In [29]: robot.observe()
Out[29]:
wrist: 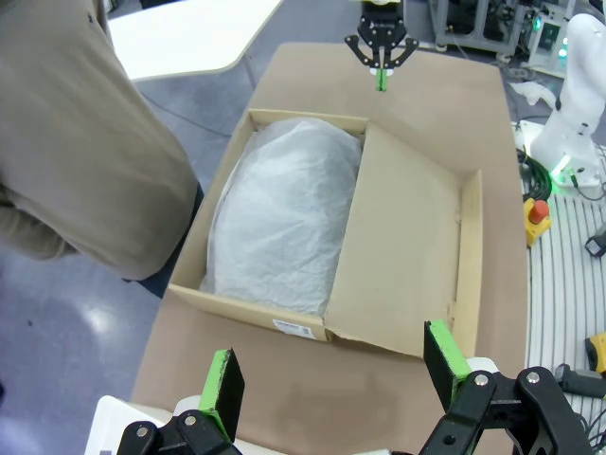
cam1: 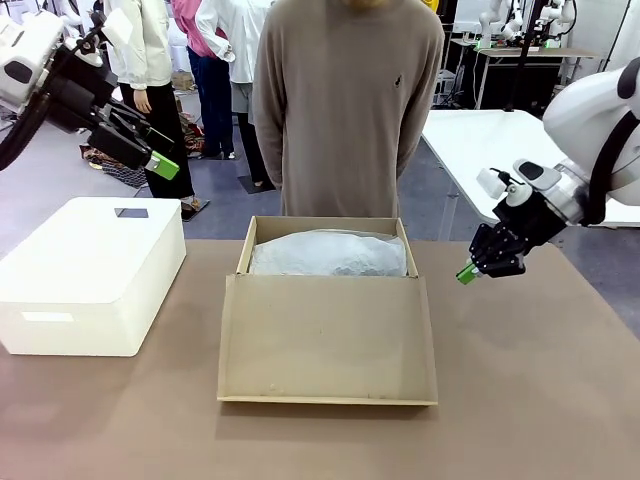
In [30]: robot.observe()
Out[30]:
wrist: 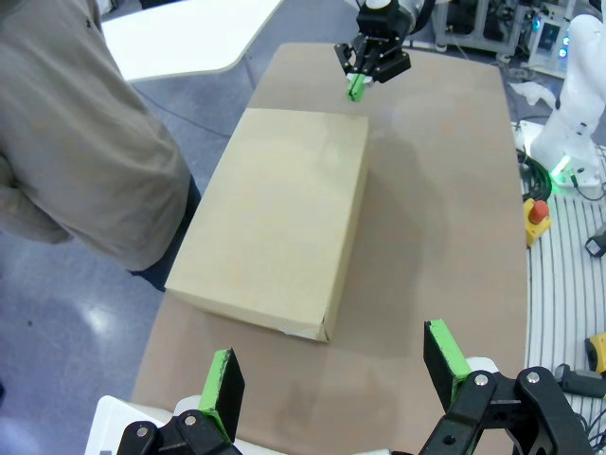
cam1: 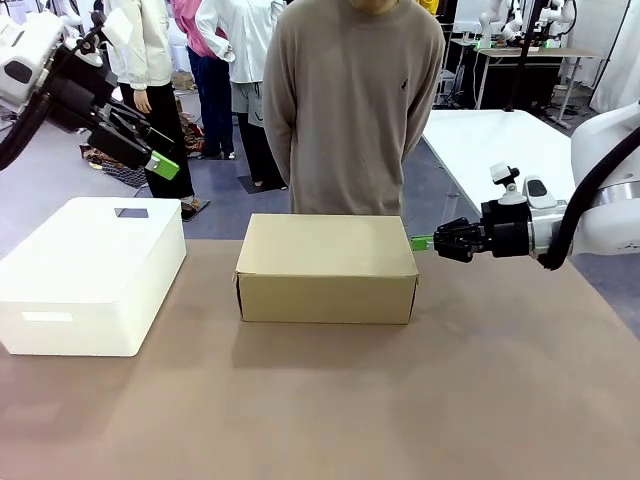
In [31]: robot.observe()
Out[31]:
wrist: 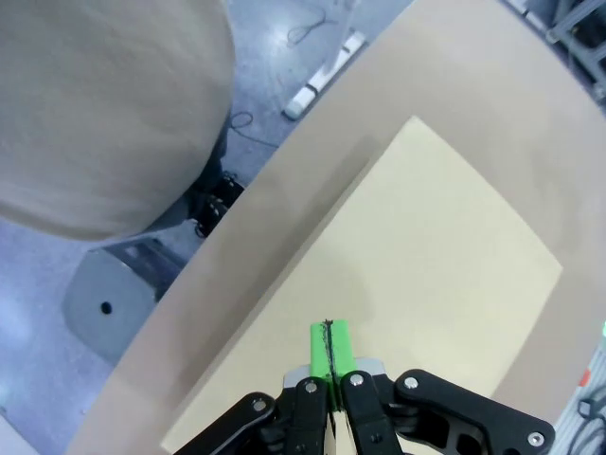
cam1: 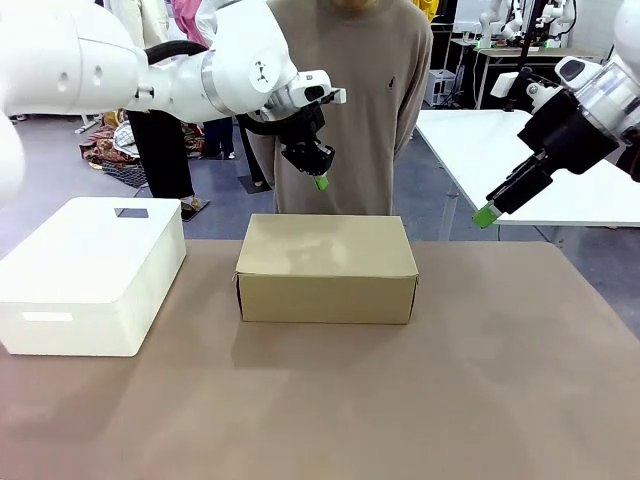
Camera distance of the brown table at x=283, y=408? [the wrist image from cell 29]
The brown table at x=283, y=408 sits about 45.6 centimetres away.
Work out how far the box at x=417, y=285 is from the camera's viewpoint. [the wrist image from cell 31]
25.0 centimetres from the camera.
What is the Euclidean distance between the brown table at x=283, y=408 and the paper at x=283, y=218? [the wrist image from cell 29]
~27.5 centimetres
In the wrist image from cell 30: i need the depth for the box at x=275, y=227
It's 45.0 centimetres away.
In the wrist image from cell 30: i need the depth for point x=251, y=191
Roughly 48.3 centimetres from the viewpoint.
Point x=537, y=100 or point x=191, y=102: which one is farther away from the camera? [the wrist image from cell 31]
That's point x=537, y=100.
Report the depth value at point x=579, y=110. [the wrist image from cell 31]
It's roughly 43.4 centimetres from the lens.
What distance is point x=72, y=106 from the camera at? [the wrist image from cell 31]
It's about 19.6 centimetres away.
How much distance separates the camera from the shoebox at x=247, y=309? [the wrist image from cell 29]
Close to 40.7 centimetres.
